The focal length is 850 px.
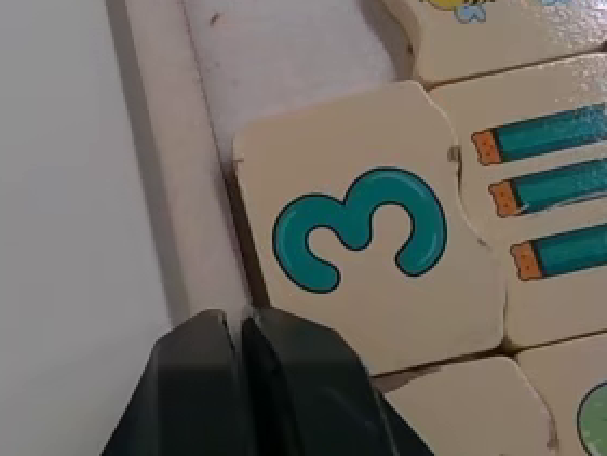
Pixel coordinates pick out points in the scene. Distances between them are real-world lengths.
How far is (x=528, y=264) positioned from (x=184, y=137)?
4.7cm

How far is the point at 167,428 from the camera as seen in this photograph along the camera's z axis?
72 mm

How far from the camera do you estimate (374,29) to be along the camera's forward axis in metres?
0.122

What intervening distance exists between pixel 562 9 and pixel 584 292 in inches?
1.55

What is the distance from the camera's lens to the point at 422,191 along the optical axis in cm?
11.3

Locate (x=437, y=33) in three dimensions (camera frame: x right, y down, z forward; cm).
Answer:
(1.8, -2.6, 12.1)

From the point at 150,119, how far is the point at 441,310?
4.6cm

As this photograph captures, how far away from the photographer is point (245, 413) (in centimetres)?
7.6

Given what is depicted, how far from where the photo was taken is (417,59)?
12.0 cm

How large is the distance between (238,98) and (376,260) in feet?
0.096

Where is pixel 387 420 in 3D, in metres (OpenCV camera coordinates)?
(0.007, 0.017, 0.077)

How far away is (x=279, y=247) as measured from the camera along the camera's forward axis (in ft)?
0.358

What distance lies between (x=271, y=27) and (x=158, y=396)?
6.3 centimetres

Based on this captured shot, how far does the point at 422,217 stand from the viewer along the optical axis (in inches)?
4.40

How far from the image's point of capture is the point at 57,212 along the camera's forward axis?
11.2cm

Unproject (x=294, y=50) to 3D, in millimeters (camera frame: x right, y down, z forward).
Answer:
(-1, -25, 120)

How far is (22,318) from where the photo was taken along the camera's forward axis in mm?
107
